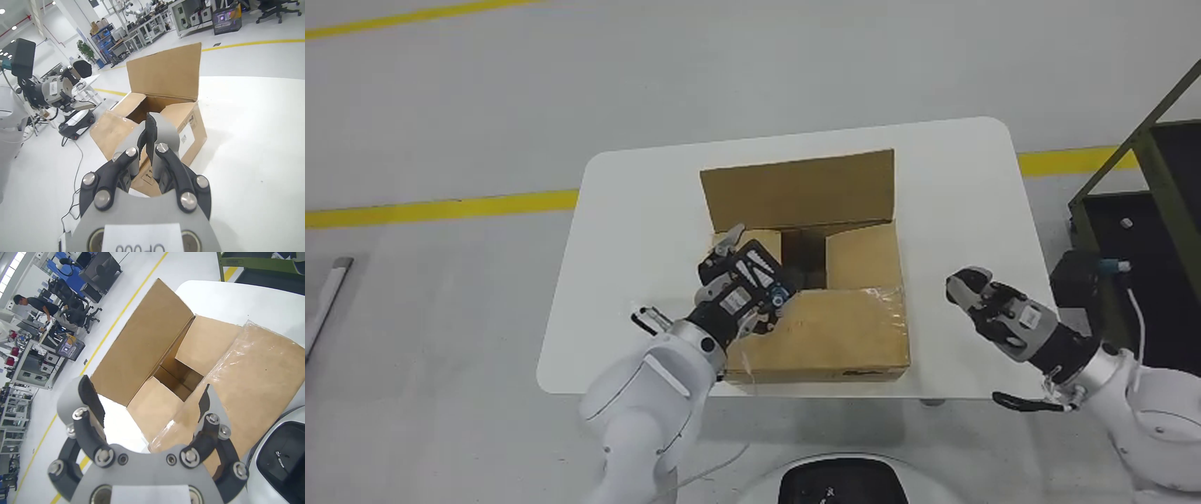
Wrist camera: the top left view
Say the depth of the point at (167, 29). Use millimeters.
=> About 4396mm.
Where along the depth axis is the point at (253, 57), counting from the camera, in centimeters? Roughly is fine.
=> About 129cm.
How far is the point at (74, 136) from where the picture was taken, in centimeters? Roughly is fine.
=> About 211cm.
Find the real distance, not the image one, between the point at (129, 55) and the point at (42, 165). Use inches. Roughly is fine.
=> About 197in.
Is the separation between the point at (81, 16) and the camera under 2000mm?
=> No.
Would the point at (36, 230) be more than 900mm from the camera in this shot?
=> Yes.
